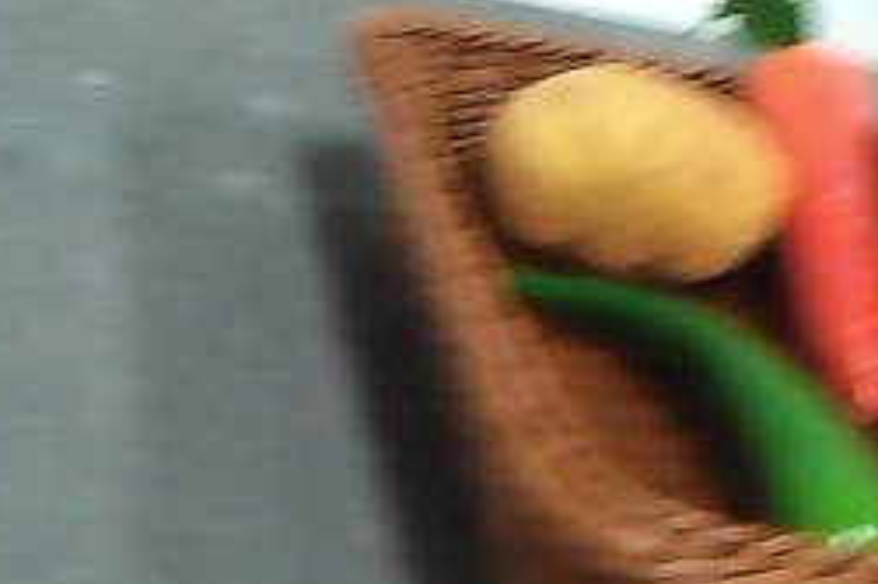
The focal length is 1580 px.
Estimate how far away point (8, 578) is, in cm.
32.9
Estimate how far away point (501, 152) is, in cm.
48.3
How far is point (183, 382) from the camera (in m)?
0.409
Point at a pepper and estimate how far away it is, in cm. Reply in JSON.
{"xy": [823, 484], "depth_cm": 35.9}
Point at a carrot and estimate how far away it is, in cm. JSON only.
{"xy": [816, 96], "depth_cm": 50.6}
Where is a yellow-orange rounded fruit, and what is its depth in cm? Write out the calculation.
Location: (645, 176)
Edges: (490, 130), (782, 218)
Span in the image = √((782 − 490)² + (218 − 130)²) = 305 px
Real span ≈ 9.3 cm
Distance = focal length × real span / span in the image = 1580 × 9.3 / 305 = 48.2 cm
